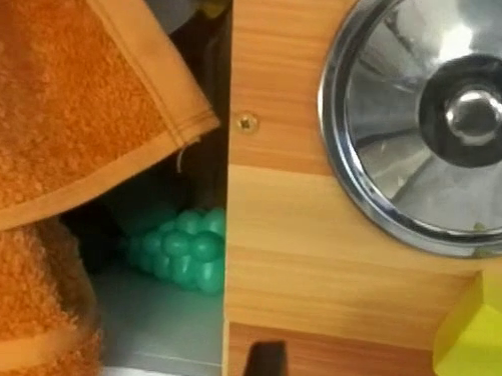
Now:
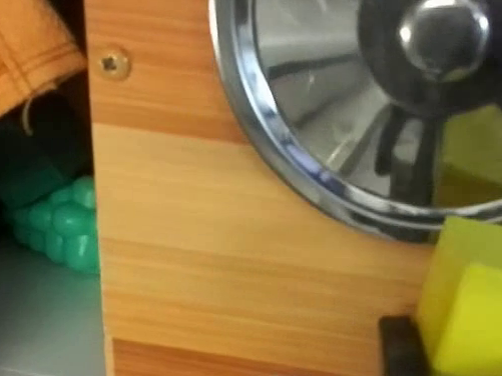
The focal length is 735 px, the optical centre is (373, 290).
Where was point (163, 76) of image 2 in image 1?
[281, 132]
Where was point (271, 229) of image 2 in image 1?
[351, 237]
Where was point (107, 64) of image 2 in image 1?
[243, 124]
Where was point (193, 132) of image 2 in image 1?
[300, 169]
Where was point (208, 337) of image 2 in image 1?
[301, 319]
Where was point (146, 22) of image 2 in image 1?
[272, 96]
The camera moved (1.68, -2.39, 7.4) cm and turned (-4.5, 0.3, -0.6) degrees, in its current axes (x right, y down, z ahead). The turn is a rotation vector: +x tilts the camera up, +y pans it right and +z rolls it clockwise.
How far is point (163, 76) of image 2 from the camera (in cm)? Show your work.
Match in image 1: (281, 132)
Lens distortion: small
Corrected for the turn = (281, 132) rotated by (4.5, -0.3, 0.6) degrees = (277, 69)
Shift in x = 277 − 163 = 114 px
Pixels from centre = 277 − 373 = -96 px
Depth = (focal length × move right − pixels from centre × move ahead) ÷ shift = (735 × 1.68 − (-96) × 7.4) ÷ 114 = (1234.8 − (-710.4)) ÷ 114 = 1945.2 ÷ 114 = 17.1 cm
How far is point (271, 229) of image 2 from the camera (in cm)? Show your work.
Match in image 1: (351, 237)
Lens distortion: small
Corrected for the turn = (351, 237) rotated by (4.5, -0.3, 0.6) degrees = (348, 178)
Shift in x = 348 − 271 = 77 px
Pixels from centre = 348 − 373 = -25 px
Depth = (focal length × move right − pixels from centre × move ahead) ÷ shift = (735 × 1.68 − (-25) × 7.4) ÷ 77 = (1234.8 − (-185)) ÷ 77 = 1419.8 ÷ 77 = 18.4 cm
